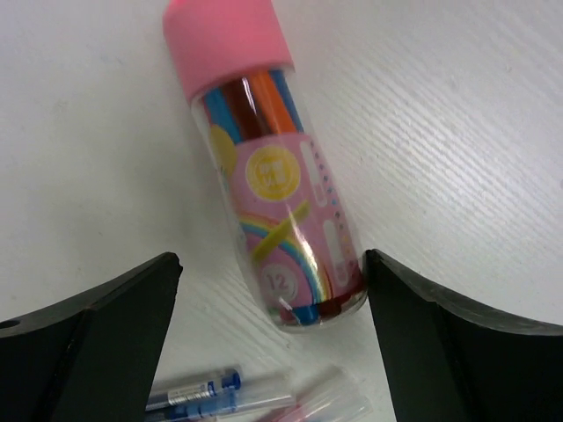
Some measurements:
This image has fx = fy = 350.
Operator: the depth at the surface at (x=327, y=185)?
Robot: Roughly 13.3 cm.
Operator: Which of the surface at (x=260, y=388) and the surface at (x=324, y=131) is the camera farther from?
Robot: The surface at (x=260, y=388).
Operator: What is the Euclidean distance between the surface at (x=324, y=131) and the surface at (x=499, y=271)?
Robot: Roughly 10.7 cm.
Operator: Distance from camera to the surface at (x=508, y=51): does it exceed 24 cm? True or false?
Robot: False.
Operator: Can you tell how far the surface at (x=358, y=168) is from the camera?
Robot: Roughly 15.9 cm.
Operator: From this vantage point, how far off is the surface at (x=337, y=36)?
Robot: Roughly 14.9 cm.
